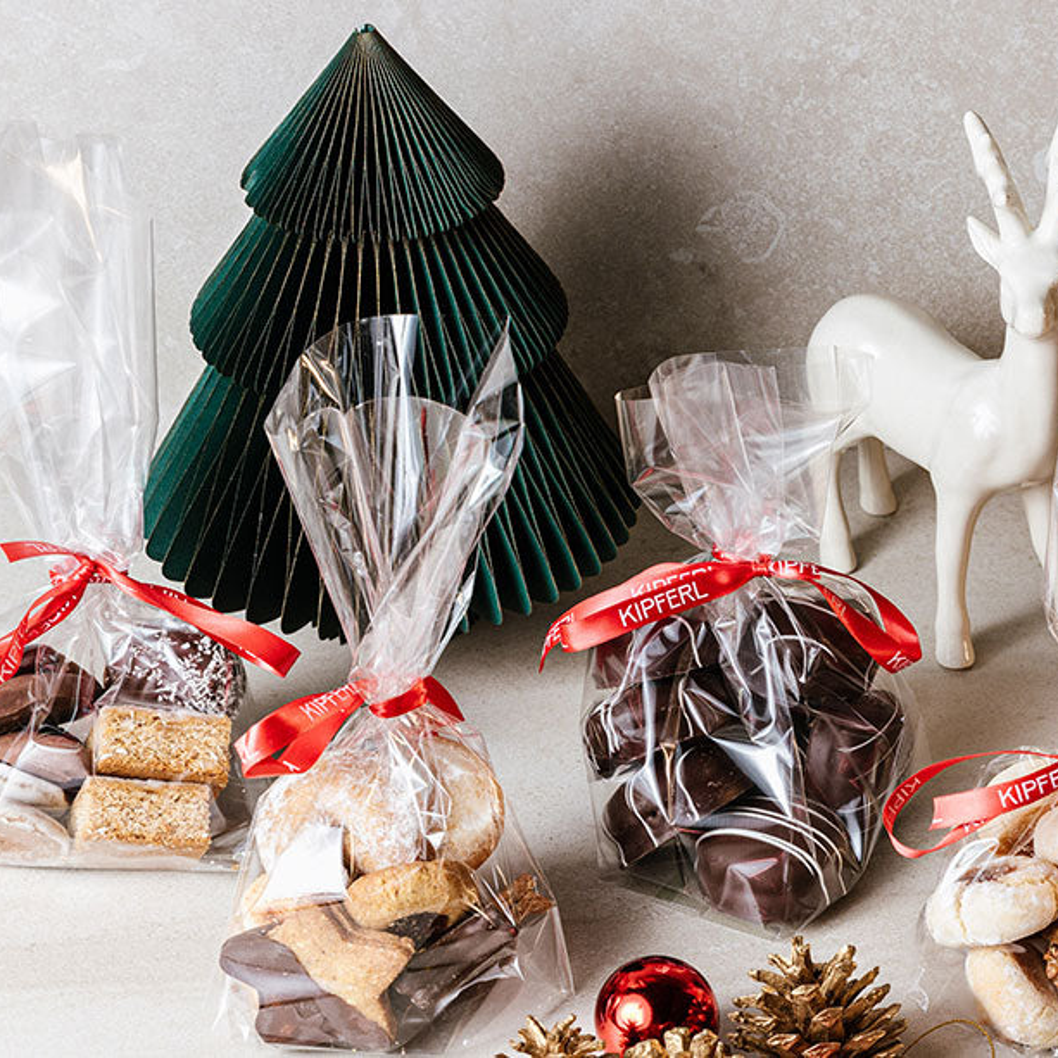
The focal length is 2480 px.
Looking through the camera, the red satin ribbon seen at 54,615 is about 34 in away.
As the crow flies, the bag of chocolate cookies seen at 99,632 to the pleated paper tree tiers seen at 344,264 is 6 in.
In camera coordinates, the bag of chocolate cookies seen at 99,632 has a depth of 34 in.
The white ceramic reindeer figurine appears at a camera distance of 35 in.
The vector from the red satin ribbon seen at 54,615 to the white ceramic reindeer figurine seen at 970,389 has a length of 13 in.
